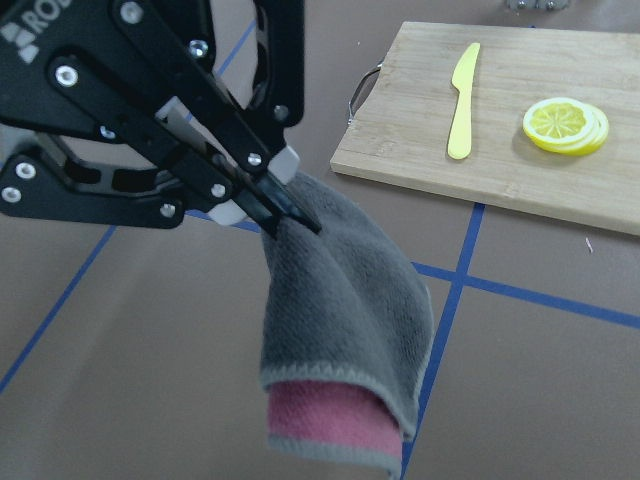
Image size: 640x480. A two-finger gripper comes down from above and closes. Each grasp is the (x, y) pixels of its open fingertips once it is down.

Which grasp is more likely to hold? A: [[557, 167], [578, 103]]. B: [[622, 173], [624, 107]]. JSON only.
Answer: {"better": "A", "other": "misses"}

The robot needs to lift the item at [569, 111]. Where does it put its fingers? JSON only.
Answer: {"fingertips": [[513, 127], [617, 140]]}

